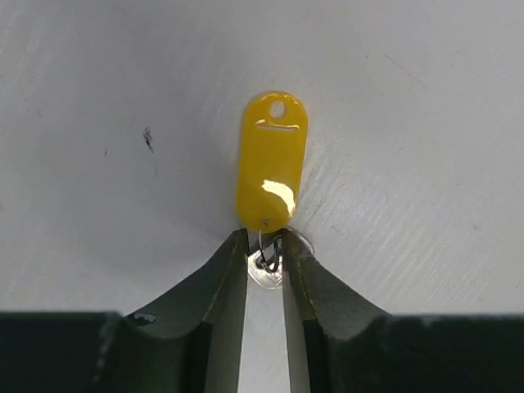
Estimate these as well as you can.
* **breadth of the yellow-tagged key:** 0.022 meters
* **the yellow-tagged key actual length:** 0.049 meters
* **camera range to the yellow-tagged key:** 0.138 meters
